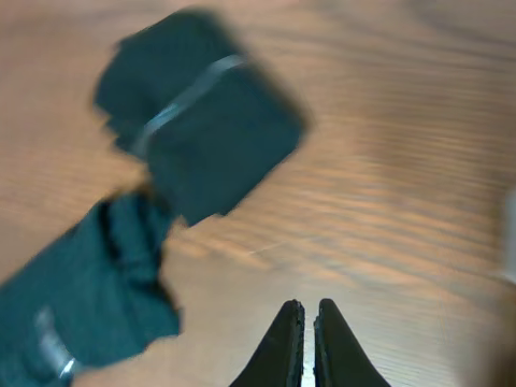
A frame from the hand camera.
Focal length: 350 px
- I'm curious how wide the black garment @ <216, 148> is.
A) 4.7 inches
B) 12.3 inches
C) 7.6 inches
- A
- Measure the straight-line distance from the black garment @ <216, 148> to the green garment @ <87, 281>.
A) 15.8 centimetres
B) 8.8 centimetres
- A
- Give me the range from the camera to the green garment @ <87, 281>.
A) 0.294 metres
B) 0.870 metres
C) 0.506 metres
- A
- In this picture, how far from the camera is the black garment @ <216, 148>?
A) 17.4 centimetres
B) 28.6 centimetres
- B
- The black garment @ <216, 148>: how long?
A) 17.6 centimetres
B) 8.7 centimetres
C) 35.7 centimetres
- A
